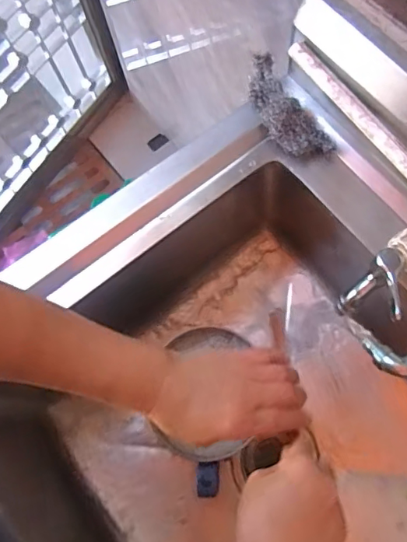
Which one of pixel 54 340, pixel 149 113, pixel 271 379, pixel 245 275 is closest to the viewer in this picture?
pixel 54 340

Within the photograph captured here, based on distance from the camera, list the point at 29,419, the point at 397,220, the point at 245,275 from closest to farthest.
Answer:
the point at 397,220 → the point at 29,419 → the point at 245,275

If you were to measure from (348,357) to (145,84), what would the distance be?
1005 millimetres

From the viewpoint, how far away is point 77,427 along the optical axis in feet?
2.360

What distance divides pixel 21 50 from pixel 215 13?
55.2 cm

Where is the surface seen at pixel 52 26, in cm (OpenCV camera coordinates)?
(-34.4, -56.2, 110.3)

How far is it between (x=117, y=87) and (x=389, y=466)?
1.188 metres

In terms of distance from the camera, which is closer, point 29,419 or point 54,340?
point 54,340

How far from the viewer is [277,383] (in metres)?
0.479

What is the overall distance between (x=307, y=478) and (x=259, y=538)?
53mm

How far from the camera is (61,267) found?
1.774ft

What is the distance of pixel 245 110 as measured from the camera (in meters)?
0.577

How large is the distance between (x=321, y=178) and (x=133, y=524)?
1.578 ft

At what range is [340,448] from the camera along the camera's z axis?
2.276ft

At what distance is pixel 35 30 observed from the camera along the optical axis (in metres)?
1.070

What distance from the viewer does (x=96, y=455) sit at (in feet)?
2.350

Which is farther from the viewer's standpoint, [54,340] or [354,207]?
[354,207]

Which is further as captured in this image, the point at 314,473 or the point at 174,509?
the point at 174,509

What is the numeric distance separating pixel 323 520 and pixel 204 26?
4.263ft

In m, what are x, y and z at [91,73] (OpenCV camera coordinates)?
(-0.302, -0.541, 1.323)

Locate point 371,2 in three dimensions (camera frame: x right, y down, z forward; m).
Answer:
(0.182, -0.290, 0.483)

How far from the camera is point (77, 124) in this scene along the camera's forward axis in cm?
139.1

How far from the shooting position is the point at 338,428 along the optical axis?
69.9 cm
